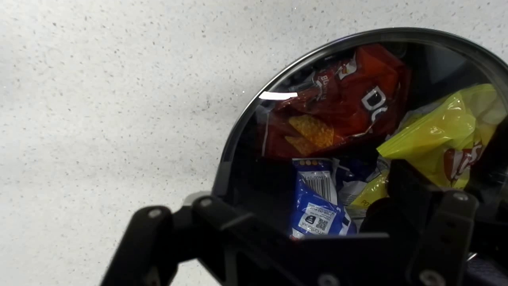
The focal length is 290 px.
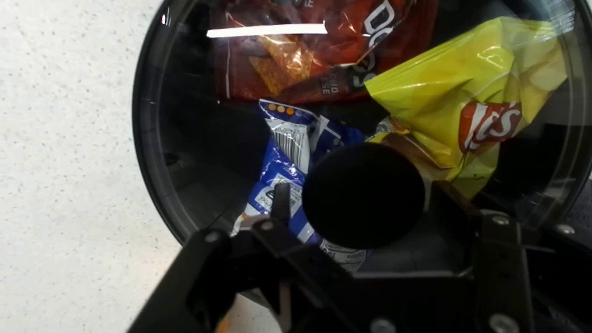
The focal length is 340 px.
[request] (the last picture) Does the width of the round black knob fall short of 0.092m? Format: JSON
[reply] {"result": true}
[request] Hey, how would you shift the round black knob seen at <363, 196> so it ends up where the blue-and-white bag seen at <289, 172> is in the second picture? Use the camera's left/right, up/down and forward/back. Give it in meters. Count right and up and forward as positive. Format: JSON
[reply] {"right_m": -0.035, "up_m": 0.008, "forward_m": 0.092}
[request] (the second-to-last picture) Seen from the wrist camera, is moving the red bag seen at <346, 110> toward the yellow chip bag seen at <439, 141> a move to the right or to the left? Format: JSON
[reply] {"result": "right"}
